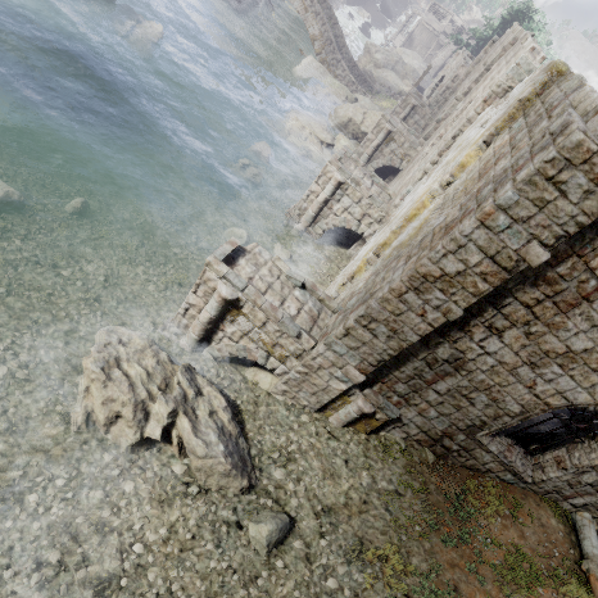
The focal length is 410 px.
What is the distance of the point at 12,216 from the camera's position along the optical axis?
1241 cm

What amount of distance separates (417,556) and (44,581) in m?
7.28

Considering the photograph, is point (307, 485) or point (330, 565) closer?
point (330, 565)

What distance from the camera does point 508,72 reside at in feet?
53.0

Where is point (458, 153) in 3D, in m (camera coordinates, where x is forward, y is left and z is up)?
(11.92, -4.52, 4.04)

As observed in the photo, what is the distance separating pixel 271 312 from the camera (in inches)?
394

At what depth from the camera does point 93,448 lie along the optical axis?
335 inches

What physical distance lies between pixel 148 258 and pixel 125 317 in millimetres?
2955

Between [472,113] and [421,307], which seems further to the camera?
[472,113]

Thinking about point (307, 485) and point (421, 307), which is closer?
point (421, 307)

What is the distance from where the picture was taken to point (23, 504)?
7302mm

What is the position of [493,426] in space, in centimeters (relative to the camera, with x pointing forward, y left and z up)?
(958, -473, -312)

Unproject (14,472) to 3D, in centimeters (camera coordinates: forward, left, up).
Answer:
(764, 539, -332)

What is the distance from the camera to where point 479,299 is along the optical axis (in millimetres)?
8126

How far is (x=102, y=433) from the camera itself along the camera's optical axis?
348 inches

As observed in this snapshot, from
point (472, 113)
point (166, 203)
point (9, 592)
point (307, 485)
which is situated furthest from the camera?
point (166, 203)

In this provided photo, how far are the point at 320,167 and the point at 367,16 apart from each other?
73.2 m

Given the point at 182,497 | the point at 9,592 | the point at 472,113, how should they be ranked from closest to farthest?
1. the point at 9,592
2. the point at 182,497
3. the point at 472,113

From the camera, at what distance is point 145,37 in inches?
933

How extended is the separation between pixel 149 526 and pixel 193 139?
726 inches

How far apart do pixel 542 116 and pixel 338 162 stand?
30.4 ft

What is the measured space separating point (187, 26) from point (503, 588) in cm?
3616

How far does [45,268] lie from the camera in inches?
457
